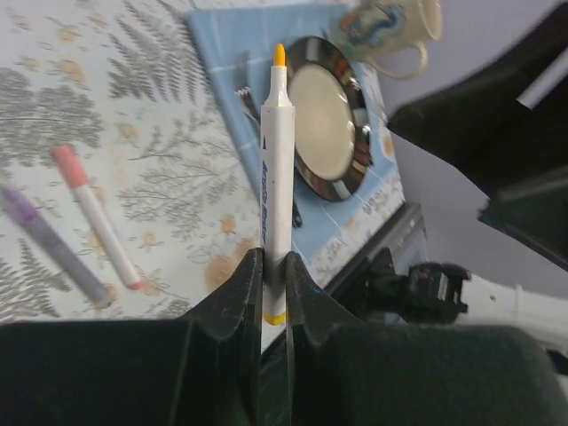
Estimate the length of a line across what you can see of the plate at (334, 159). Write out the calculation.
True span ≈ 22.2 cm
Edge pixels: (321, 38), (339, 201)
Span in the image = √((339 − 321)² + (201 − 38)²) = 164 px
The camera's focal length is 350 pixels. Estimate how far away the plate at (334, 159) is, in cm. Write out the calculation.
Depth = focal length × true span / span in the image = 350 × 22.2 / 164 = 47.4 cm
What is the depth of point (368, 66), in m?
0.63
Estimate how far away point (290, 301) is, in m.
0.10
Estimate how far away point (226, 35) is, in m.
0.37
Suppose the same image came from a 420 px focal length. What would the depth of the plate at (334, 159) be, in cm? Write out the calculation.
Depth = focal length × true span / span in the image = 420 × 22.2 / 164 = 56.9 cm
